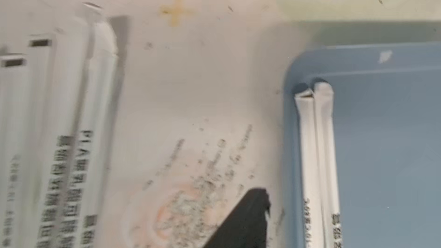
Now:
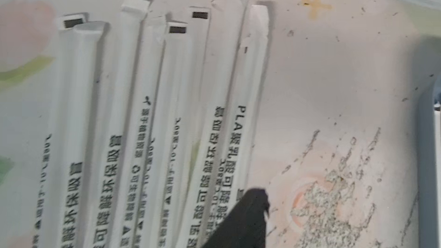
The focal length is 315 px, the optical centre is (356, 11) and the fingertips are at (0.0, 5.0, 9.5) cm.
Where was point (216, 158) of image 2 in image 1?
[62, 188]
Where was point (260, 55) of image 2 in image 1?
[108, 74]
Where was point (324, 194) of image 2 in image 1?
[190, 202]
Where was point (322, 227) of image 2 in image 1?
[189, 234]
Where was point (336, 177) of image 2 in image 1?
[203, 182]
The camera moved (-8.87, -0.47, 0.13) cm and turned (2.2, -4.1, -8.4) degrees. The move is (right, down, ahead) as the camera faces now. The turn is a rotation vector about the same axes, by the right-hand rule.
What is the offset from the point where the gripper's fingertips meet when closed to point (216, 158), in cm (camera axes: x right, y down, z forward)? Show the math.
Same point in image 1: (62, 188)
Lens distortion: small
Corrected for the turn = (62, 188) rotated by (-2.2, 4.1, 8.4) degrees = (75, 151)
Disparity in x = 75 − 216 = -141 px
Pixels from centre = 75 − 356 = -281 px
Depth = (focal length × move right − pixels from centre × move ahead) ÷ disparity = (315 × (-8.87) − (-281) × 0.13) ÷ (-141) = (-2794.05 − (-36.53)) ÷ (-141) = -2757.52 ÷ (-141) = 19.6 cm
Right of the camera ≈ -8.6 cm
Down from the camera ≈ 8.4 cm
From the fingertips = (right, down, depth) − fingertips = (-8.6, 8.4, 19.6) − (0.0, 5.0, 9.5) = (-8.6, 3.4, 10.1) cm
Would closing now pinch that exact spot? no
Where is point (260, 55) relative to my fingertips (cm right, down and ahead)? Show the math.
Same point in image 1: (108, 74)
Lens distortion: small
Corrected for the turn = (108, 74) rotated by (-2.2, 4.1, 8.4) degrees = (134, 49)
Disparity in x = 134 − 260 = -126 px
Pixels from centre = 134 − 356 = -222 px
Depth = (focal length × move right − pixels from centre × move ahead) ÷ disparity = (315 × (-8.87) − (-222) × 0.13) ÷ (-126) = (-2794.05 − (-28.86)) ÷ (-126) = -2765.19 ÷ (-126) = 21.9 cm
Right of the camera ≈ -6.6 cm
Down from the camera ≈ 2.8 cm
From the fingertips = (right, down, depth) − fingertips = (-6.6, 2.8, 21.9) − (0.0, 5.0, 9.5) = (-6.6, -2.2, 12.4) cm
Would closing now pinch that exact spot? no
